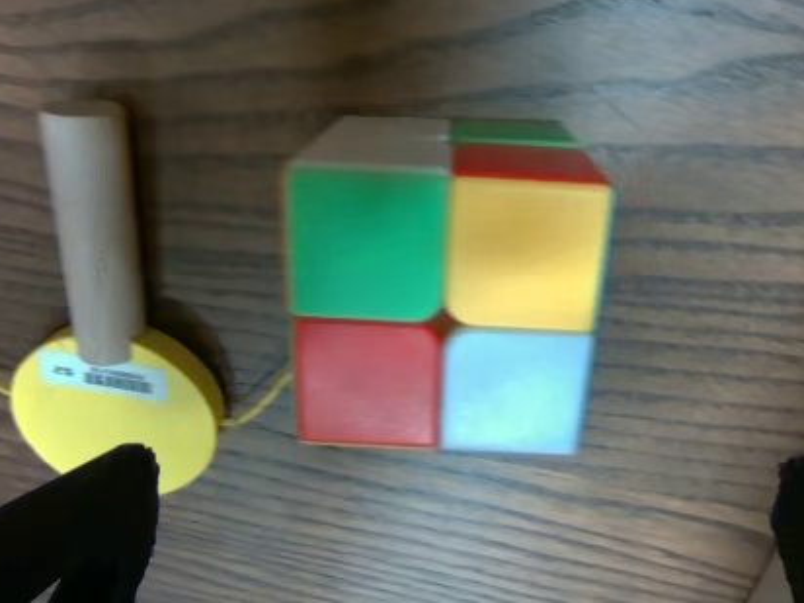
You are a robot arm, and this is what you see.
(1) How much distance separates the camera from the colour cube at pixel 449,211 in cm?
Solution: 9.4
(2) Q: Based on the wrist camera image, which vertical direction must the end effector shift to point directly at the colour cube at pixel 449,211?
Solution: up
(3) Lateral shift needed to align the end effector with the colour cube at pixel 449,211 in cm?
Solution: 0.2 to the left
